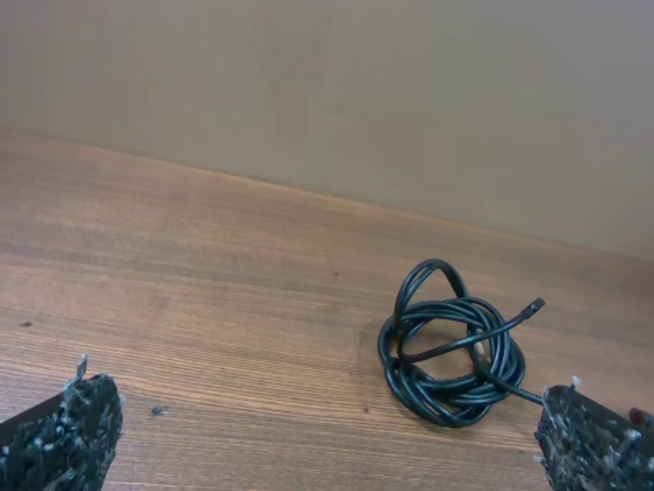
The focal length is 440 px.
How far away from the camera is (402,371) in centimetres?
32.2

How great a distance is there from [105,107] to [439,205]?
0.467 meters

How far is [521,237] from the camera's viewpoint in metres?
0.651

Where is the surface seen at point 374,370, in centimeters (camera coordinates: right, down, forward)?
(3.7, 9.9, 34.9)

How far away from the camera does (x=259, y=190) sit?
1.913 feet

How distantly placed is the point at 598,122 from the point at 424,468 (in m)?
0.525

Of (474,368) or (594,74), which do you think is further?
(594,74)

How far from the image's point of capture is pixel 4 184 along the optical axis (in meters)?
0.454

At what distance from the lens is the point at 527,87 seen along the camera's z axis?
0.557 metres

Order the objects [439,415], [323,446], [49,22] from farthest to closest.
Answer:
[49,22] → [439,415] → [323,446]

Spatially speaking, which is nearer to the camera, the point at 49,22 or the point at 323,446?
the point at 323,446

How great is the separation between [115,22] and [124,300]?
1.171 ft

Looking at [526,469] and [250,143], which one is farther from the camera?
[250,143]

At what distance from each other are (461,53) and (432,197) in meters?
0.193

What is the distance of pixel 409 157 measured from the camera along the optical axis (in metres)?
0.605

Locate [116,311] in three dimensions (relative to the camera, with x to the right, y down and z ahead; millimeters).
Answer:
(-160, 50, 340)

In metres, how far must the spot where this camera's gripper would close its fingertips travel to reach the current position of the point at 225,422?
0.211

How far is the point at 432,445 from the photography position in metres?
0.300

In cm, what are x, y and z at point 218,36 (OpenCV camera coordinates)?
(-12.8, -24.9, 52.6)

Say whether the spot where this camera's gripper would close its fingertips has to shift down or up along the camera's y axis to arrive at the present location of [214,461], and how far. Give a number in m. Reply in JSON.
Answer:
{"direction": "down", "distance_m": 0.092}

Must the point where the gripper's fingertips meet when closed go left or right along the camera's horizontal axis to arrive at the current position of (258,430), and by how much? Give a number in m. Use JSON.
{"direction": "left", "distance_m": 0.045}

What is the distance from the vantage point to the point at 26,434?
6.8 centimetres

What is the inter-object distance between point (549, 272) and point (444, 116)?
0.811 ft

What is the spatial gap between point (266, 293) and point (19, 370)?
18.8 cm

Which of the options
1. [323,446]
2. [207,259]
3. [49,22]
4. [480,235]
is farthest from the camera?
[480,235]

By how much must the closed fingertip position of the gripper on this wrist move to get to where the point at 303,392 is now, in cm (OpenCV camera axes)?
(-1.8, 7.0, 21.9)

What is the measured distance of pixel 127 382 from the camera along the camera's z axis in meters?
0.289
